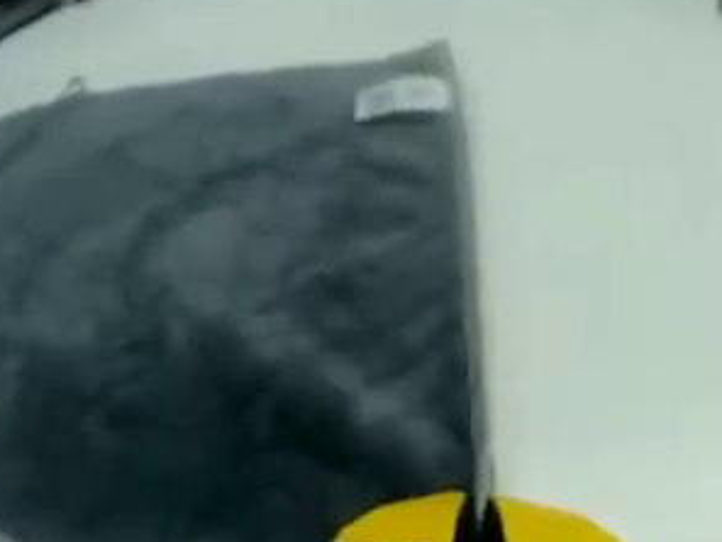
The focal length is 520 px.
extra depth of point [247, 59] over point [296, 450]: 26.4cm
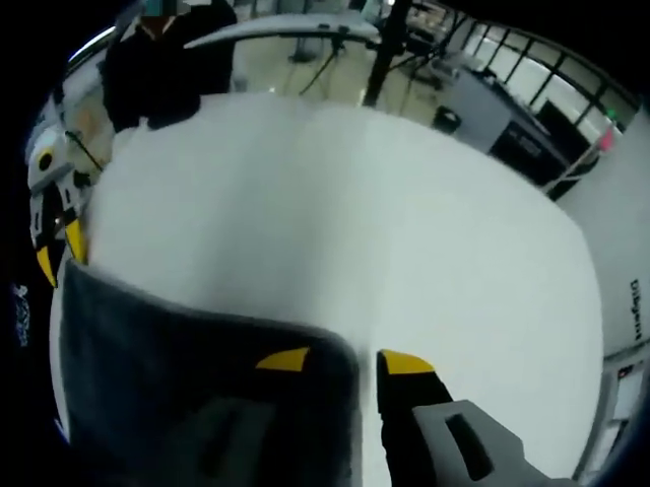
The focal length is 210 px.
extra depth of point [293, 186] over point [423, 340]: 3.9cm
